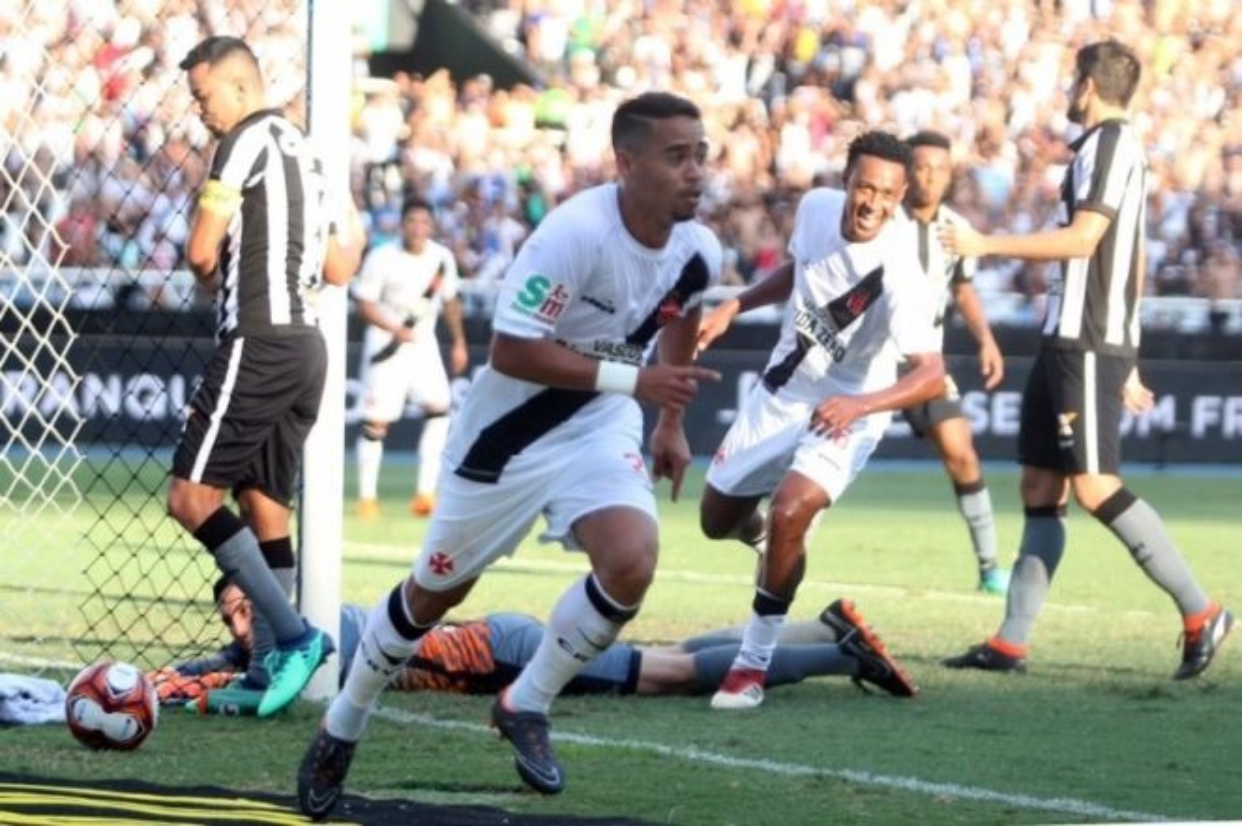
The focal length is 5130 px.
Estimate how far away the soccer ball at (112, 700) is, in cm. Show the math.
Edge pixels: (64, 705), (159, 705)
Physical size ≈ 26.5 cm
Size in the image = 159 - 64 = 95 px
Depth = focal length * physical size / size in the image = 5130 * 26.5 / 95 = 1431.0 cm
